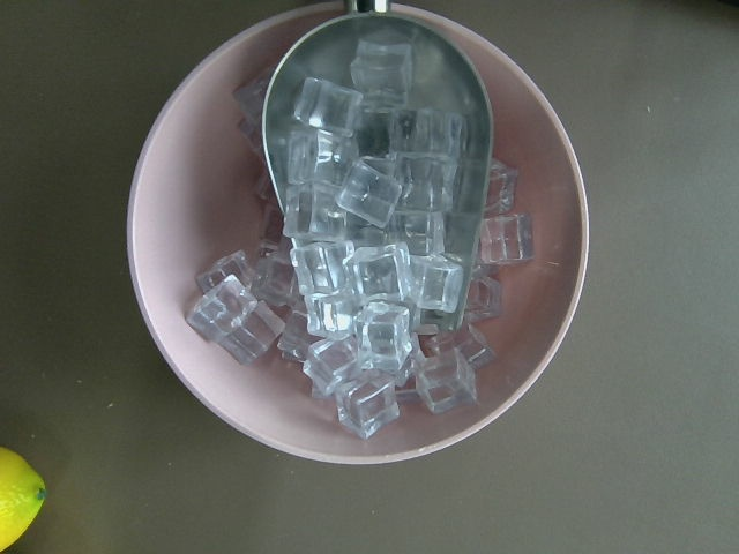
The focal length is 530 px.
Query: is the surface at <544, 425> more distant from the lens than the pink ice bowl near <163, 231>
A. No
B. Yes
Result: B
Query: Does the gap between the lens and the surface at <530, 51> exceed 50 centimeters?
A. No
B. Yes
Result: A
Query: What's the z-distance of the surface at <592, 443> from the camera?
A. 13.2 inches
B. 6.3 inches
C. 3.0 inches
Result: A
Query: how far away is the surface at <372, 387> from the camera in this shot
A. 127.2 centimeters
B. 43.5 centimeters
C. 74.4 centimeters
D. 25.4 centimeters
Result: D
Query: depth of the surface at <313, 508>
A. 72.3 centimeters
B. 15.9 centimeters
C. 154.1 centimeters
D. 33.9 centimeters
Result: D
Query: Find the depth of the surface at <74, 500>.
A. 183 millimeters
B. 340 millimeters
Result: B
